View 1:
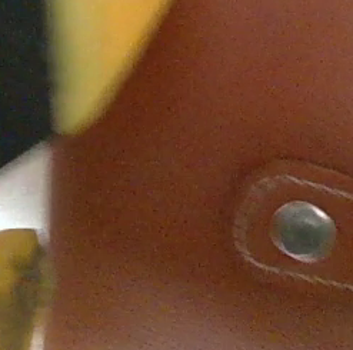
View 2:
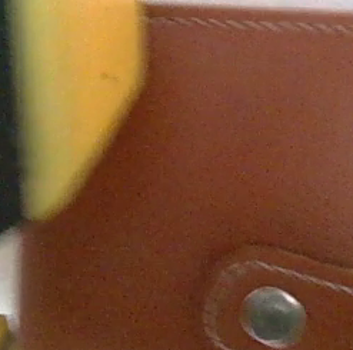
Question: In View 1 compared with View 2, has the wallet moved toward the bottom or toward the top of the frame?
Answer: toward the top

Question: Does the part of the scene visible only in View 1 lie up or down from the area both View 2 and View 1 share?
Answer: down

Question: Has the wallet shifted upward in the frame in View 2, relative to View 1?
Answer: no

